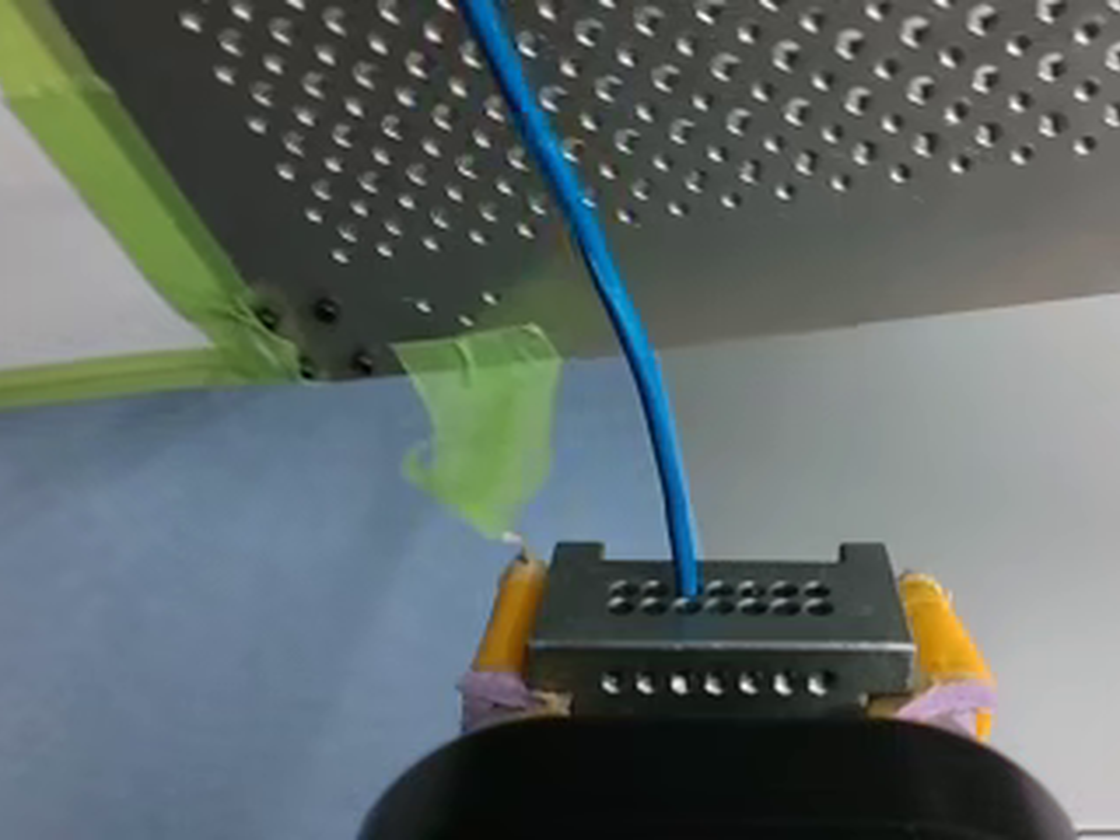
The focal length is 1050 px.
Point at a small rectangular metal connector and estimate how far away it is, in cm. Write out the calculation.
Position in the image: (789, 645)
Edges: (537, 628), (908, 633)
Size in the image = sqrt((908 - 537)**2 + (633 - 628)**2) = 371 px
Actual size ~ 4.3 cm
Depth = focal length * actual size / size in the image = 1050 * 4.3 / 371 = 12.2 cm
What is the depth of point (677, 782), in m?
0.09
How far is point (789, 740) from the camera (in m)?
0.09
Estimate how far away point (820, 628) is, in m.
0.12
